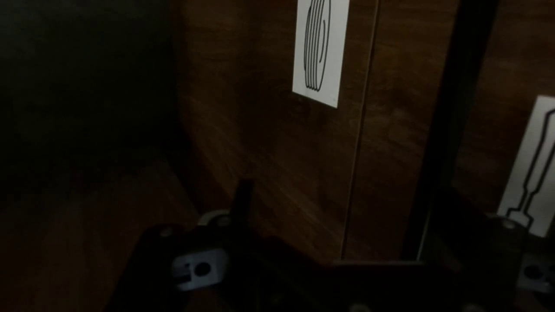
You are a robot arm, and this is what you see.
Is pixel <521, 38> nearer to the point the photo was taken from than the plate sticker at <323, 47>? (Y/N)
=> Y
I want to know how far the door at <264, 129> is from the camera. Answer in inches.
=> about 13.6 in
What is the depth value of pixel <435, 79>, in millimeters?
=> about 164 mm
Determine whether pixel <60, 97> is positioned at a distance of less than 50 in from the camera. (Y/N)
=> Y
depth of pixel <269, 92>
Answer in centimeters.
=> about 32.4 cm
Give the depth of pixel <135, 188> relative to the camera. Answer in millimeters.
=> about 514 mm
